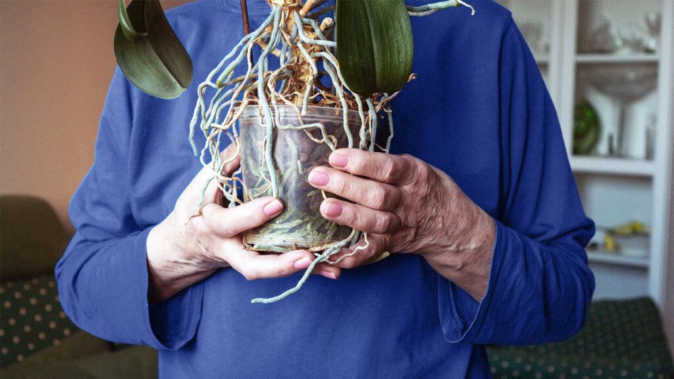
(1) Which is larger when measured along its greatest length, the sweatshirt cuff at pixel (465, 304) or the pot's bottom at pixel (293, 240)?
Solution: The sweatshirt cuff.
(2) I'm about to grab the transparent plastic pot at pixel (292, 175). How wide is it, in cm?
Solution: 12.0 centimeters.
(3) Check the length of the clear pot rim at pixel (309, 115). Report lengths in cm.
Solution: 10.5 centimeters.
